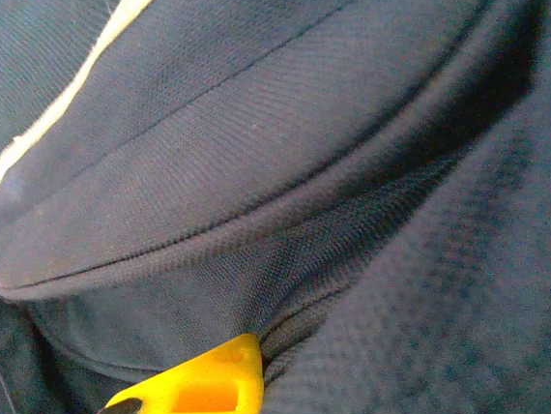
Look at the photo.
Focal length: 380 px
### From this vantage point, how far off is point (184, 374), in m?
0.072m

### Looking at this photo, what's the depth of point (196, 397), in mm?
70mm

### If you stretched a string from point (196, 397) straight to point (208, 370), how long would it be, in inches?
0.2in

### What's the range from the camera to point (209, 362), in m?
0.076m

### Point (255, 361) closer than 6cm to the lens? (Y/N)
N

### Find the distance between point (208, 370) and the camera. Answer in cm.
7.3cm

